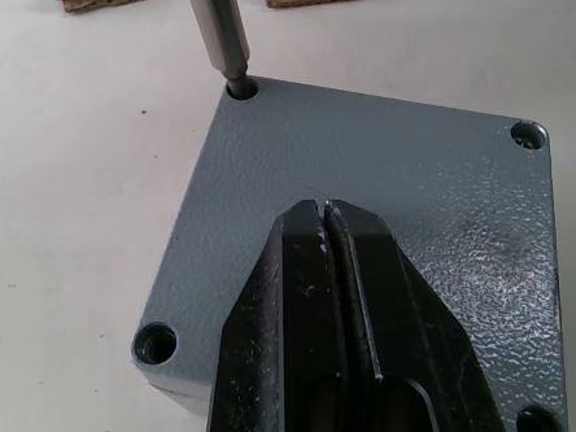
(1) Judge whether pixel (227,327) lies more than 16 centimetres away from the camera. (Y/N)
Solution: N
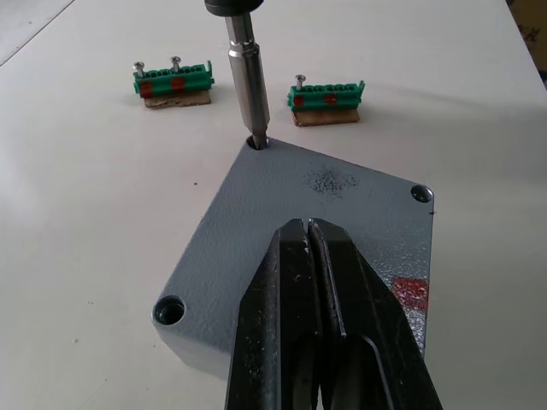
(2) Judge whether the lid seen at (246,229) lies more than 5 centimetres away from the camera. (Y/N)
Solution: Y
